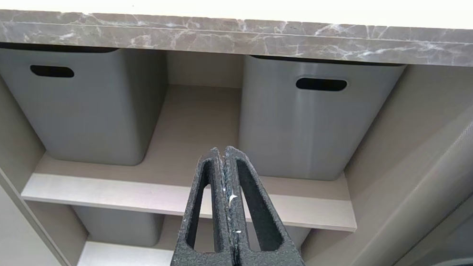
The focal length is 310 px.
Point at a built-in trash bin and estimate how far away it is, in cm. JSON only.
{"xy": [313, 100], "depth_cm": 50.7}
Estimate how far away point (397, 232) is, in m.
0.515
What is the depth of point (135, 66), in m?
0.575
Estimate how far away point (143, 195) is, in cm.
66.9
